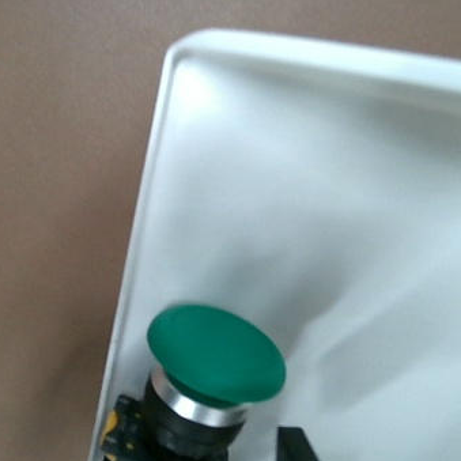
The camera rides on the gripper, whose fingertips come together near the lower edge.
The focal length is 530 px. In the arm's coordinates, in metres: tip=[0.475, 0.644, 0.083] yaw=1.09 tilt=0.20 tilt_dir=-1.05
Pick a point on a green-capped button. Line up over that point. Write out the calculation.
Green-capped button: at (215, 355)
Spot straight below the gripper: (150, 386)
Offset right in the picture ≈ 0.024 m
Offset up in the picture ≈ 0.010 m
Picture right, in the arm's axes = (cos(yaw), sin(yaw)) = (cos(1.09), sin(1.09)) = (0.462, 0.887)
Picture up, in the arm's axes = (-sin(yaw), cos(yaw)) = (-0.887, 0.462)
Move = offset right × picture right + offset up × picture up = 0.024 × (0.462, 0.887) + 0.010 × (-0.887, 0.462) = (0.002, 0.026) m
Target = tip + move = (0.475, 0.644) + (0.002, 0.026) = (0.477, 0.670) m
Distance to move = √(0.002² + 0.026²) = 0.026 m
Lined up already (within 0.02 m)? 0.026 ≥ 0.02, so no
